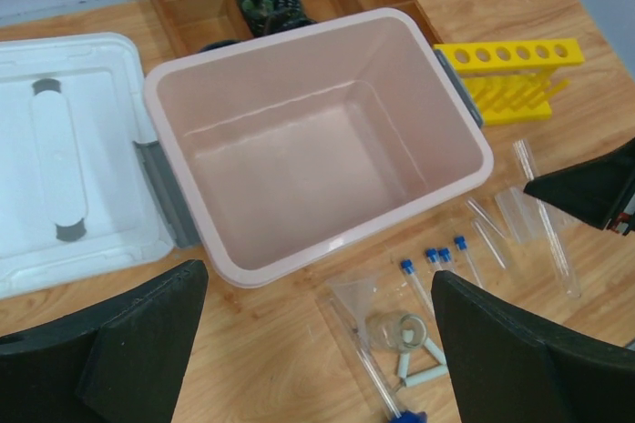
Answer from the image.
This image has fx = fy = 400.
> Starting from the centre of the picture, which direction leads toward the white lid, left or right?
Left.
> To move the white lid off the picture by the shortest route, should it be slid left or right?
Left.
